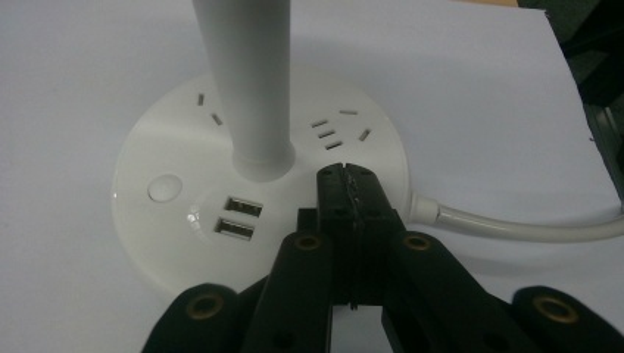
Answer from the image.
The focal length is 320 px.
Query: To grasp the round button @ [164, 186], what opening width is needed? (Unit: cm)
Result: 1 centimetre
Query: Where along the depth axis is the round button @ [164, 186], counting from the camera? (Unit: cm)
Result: 12 centimetres
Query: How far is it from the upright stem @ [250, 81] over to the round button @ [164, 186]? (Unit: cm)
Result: 6 centimetres
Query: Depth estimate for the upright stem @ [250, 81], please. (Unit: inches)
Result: 3 inches
